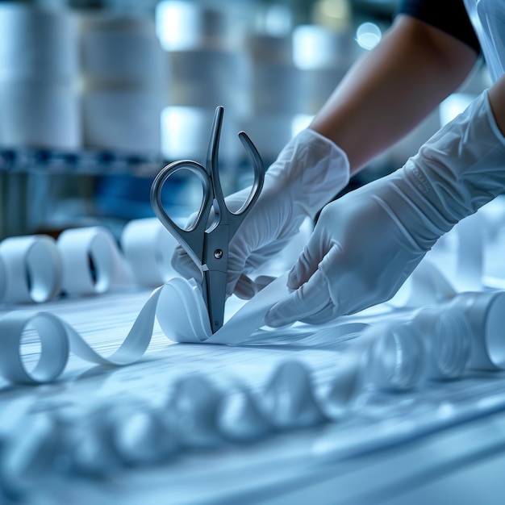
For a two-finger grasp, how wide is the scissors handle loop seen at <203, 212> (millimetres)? 42 millimetres
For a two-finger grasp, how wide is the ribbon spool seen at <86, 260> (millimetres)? 53 millimetres
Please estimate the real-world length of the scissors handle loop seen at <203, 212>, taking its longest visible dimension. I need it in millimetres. 77 millimetres
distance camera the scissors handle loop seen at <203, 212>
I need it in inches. 29.9 inches
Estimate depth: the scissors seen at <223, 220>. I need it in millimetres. 773 millimetres
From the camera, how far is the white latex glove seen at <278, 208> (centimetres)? 84.9 centimetres
